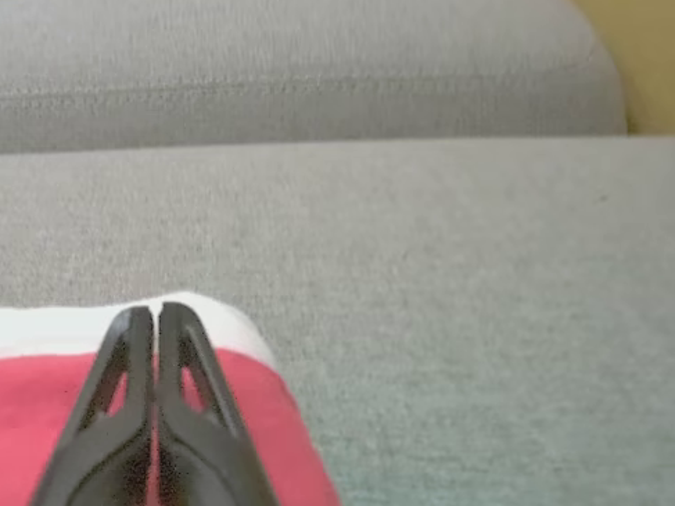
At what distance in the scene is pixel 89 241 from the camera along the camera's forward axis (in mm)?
208

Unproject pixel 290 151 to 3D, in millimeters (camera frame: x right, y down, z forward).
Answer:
(-18, -39, 268)

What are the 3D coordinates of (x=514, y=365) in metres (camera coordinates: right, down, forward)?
(0.042, 0.028, 0.186)

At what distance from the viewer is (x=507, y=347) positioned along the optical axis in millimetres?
191

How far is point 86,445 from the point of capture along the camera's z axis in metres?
0.07

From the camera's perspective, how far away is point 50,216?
21.8 cm

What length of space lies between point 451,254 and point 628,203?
0.239 ft

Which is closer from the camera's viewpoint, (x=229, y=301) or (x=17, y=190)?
(x=229, y=301)

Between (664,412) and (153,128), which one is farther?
(153,128)

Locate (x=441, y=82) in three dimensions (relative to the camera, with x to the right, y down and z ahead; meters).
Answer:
(0.060, -0.104, 0.455)

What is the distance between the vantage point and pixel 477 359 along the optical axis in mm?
186

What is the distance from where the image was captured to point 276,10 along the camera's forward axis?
0.45 metres

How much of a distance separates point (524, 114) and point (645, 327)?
0.29 m

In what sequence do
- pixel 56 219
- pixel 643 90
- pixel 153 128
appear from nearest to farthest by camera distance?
pixel 56 219 < pixel 153 128 < pixel 643 90

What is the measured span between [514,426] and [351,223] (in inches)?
3.38

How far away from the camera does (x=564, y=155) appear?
283 millimetres

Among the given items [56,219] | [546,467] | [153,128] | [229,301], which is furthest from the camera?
[153,128]

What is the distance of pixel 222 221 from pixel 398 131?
247mm

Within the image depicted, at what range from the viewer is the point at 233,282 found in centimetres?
20.0

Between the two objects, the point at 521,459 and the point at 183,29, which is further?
the point at 183,29

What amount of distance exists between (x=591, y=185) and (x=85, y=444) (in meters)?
0.23

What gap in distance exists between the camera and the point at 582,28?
0.51 metres

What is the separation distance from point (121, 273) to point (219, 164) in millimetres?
74
